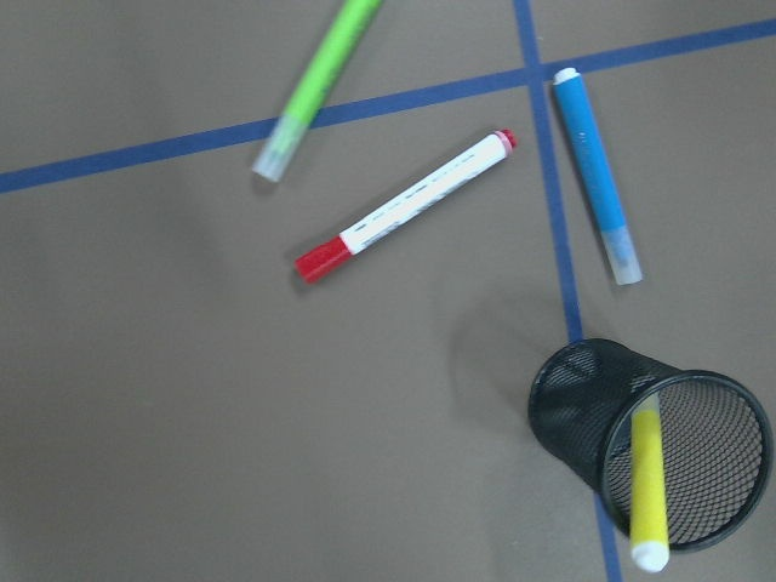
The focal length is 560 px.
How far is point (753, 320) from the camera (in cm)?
36.9
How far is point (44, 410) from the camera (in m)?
0.318
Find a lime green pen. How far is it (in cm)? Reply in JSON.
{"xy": [354, 29], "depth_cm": 31.1}
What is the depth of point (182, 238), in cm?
31.7
